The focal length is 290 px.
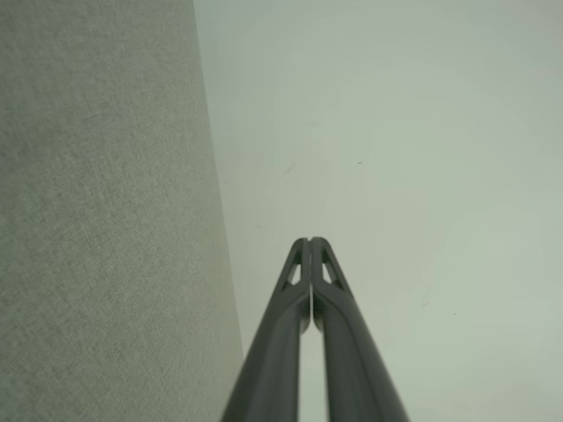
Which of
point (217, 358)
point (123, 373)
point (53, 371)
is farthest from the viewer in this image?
point (217, 358)

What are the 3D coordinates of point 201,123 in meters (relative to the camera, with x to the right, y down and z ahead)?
(-0.077, -0.085, 0.283)

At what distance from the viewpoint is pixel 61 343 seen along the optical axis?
0.13m

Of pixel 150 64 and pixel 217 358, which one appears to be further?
pixel 217 358

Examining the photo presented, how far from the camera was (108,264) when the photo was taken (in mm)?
159

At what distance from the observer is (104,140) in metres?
0.15

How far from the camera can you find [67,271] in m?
0.14

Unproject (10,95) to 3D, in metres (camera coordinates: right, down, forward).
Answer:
(-0.098, -0.042, 0.105)

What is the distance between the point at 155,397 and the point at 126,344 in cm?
6.5

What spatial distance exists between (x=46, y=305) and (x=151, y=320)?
0.09 metres

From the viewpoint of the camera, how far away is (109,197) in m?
0.16

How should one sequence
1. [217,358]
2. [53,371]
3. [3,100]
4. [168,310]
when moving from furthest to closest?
1. [217,358]
2. [168,310]
3. [53,371]
4. [3,100]

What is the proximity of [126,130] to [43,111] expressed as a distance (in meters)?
0.05

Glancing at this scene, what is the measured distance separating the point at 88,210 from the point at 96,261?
0.03 m

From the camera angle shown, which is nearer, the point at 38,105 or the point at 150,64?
the point at 38,105

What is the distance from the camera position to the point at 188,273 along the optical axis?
10.46 inches

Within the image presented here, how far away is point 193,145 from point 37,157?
0.16 meters

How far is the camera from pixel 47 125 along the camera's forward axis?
4.75 inches

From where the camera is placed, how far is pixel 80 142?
13.7cm

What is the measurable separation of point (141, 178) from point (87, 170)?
1.77 inches

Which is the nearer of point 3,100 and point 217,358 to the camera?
point 3,100

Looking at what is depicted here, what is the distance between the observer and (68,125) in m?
0.13

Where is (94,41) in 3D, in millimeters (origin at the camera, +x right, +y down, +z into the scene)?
(-92, -83, 141)
